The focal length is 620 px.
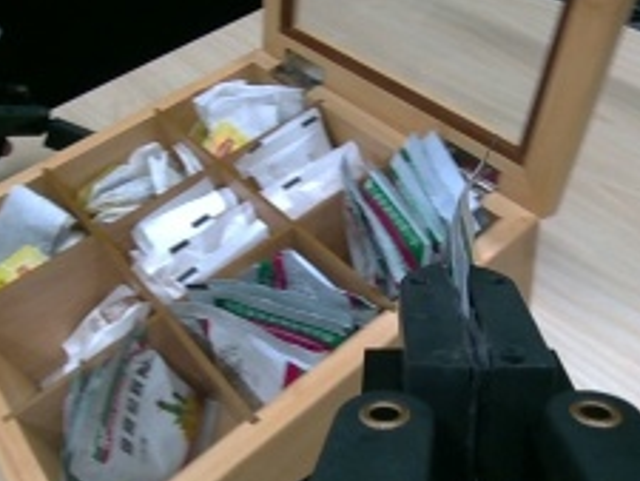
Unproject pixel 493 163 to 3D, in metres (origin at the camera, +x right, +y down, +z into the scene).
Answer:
(0.082, -0.036, 0.286)

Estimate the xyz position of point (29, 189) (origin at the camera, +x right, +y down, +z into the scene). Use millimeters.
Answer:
(-156, -27, 359)

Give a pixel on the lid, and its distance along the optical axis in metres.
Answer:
(590,61), 0.235 metres

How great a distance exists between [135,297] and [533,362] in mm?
278

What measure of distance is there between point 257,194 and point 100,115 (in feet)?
0.91

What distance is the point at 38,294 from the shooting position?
0.31 metres

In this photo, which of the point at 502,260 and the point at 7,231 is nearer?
the point at 502,260

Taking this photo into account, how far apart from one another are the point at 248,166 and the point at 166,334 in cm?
11.0

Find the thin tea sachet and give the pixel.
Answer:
(462, 251)

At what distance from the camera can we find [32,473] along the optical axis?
232 mm

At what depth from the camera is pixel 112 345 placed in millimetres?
264

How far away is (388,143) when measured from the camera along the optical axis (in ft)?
1.07

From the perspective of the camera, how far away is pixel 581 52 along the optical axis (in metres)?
0.24

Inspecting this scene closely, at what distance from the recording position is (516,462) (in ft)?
0.25

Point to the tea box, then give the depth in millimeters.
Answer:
(263, 445), 222 millimeters

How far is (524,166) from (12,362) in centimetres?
26.6

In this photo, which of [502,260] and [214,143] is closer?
[502,260]

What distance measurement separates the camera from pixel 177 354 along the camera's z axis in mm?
279

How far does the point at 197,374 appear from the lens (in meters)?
0.28

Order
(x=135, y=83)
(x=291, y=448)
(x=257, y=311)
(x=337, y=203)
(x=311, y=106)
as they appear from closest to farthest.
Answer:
(x=291, y=448), (x=257, y=311), (x=337, y=203), (x=311, y=106), (x=135, y=83)
